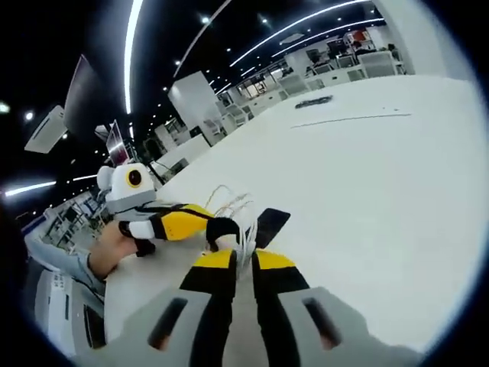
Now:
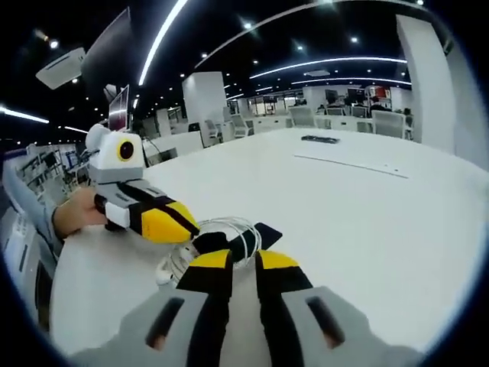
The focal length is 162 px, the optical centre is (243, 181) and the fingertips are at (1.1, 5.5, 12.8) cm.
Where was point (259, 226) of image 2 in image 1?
[267, 212]
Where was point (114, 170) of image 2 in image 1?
[129, 197]
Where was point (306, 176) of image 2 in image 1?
[306, 145]
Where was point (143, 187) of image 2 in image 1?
[158, 204]
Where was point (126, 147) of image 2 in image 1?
[133, 175]
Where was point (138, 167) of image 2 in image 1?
[150, 189]
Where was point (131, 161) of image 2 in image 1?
[142, 186]
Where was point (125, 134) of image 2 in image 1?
[129, 165]
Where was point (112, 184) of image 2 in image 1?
[131, 209]
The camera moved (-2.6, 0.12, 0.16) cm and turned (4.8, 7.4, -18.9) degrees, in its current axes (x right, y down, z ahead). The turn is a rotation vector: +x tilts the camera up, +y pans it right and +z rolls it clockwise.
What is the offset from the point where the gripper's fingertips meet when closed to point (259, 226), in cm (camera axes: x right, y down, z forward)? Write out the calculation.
Same point in image 1: (267, 212)
Lens distortion: small
Corrected for the turn = (267, 212) rotated by (-4.8, -7.4, 18.9) degrees = (233, 229)
Parallax in x = 233 - 259 = -26 px
Pixels from centre = 233 - 243 = -10 px
Depth = (focal length × move right - pixels from centre × move ahead) / parallax = (162 × (-2.6) - (-10) × 0.16) / (-26) = (-421.2 - (-1.6)) / (-26) = -419.6 / (-26) = 16.1 cm
Right of the camera = (x - centre x) × depth / focal length = (259 - 243) × 16.1 / 162 = 1.6 cm
Down from the camera = (y - centre y) × depth / focal length = (226 - 181) × 16.1 / 162 = 4.5 cm
Offset = (right, down, depth) - fingertips = (1.6, 4.5, 16.1) - (1.1, 5.5, 12.8) = (0.5, -1.0, 3.3) cm
Would the fingertips close on that exact spot? no
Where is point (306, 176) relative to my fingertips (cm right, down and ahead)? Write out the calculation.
Same point in image 1: (306, 145)
Lens distortion: too large to triangulate
Depth by eye ≈ 27.8 cm
Right of the camera ≈ 11.3 cm
Down from the camera ≈ -1.0 cm
Offset = (right, down, depth) - fingertips = (11.3, -1.0, 27.8) - (1.1, 5.5, 12.8) = (10.2, -6.5, 15.0) cm
Would the fingertips close on that exact spot? no
